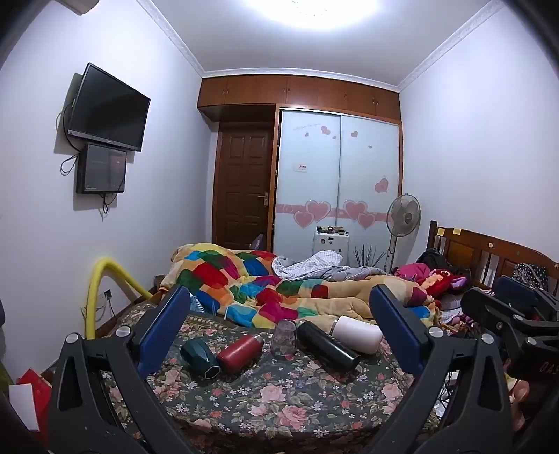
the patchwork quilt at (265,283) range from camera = 43.2 in
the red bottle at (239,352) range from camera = 17.3 in
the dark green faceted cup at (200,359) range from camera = 15.2 in
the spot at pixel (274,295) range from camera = 36.8 in
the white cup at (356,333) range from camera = 19.2 in
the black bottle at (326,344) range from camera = 18.3 in
